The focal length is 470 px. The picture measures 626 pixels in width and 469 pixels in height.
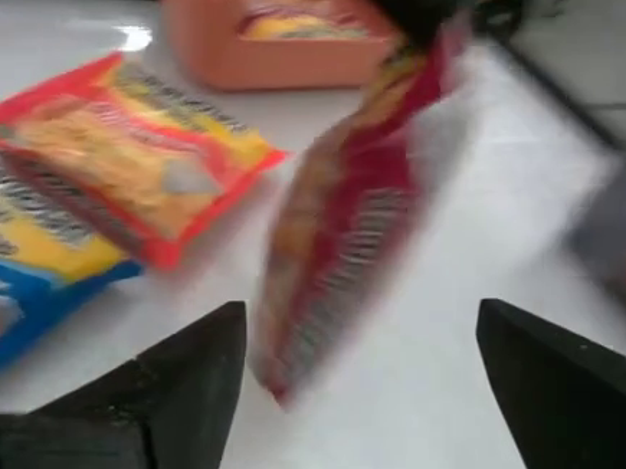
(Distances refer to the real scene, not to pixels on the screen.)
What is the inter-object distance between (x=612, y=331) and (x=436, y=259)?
0.398ft

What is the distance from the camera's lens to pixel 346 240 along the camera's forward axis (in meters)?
0.12

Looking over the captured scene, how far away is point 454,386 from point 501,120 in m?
0.30

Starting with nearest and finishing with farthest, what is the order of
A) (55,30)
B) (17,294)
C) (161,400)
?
1. (161,400)
2. (17,294)
3. (55,30)

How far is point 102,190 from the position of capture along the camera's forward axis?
23.7 cm

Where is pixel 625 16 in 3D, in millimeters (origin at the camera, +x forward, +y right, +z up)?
(3847, 2604, 1817)

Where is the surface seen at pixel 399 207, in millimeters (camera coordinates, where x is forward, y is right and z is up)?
(115, 21, 6)

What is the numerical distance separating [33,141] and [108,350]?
121 millimetres

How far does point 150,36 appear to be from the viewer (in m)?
0.40

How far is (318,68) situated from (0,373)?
0.30 meters

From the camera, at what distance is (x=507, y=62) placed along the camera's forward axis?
0.54 meters

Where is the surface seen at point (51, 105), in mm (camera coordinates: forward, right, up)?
(265, -149, 73)

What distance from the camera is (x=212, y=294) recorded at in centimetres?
24.4

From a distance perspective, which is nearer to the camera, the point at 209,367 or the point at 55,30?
the point at 209,367

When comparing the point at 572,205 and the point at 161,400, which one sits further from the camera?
the point at 572,205

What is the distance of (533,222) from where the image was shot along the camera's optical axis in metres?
0.35

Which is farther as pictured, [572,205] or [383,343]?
[572,205]

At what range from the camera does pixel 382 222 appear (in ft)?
0.38

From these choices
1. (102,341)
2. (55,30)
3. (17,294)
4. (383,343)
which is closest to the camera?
(17,294)

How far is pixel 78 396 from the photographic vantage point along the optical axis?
62 millimetres

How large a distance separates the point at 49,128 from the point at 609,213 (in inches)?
13.51

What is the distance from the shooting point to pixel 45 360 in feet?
0.66

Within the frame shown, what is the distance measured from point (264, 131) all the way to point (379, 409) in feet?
0.69
